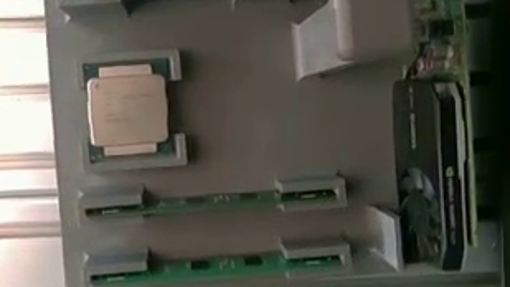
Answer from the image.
<question>To pick up the square silver CPU seen at (131, 104), how wide is it across in cm? Reply in plain English.</question>
<answer>Something like 4.4 cm.</answer>
<question>Is it the upright expansion card seen at (434, 169) or the grey holder seen at (246, 112) that's farther from the camera? Reply in plain English.</question>
<answer>The grey holder sits farther back.</answer>
<question>From where this photo was taken, how far away is the square silver CPU seen at (131, 104) in cm? Reply in plain English.</question>
<answer>Approximately 35.9 cm.</answer>
